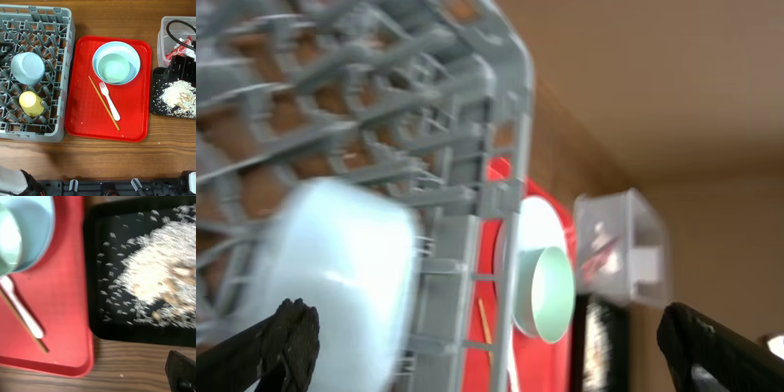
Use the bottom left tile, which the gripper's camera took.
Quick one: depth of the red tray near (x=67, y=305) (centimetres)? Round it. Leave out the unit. 31
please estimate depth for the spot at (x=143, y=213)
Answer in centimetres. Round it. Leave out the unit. 24
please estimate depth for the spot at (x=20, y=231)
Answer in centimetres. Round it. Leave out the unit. 24
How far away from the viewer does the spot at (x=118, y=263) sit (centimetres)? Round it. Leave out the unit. 27
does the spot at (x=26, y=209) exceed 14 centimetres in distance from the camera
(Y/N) Y.
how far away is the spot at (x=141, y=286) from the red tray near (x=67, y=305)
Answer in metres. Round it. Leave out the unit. 0.13
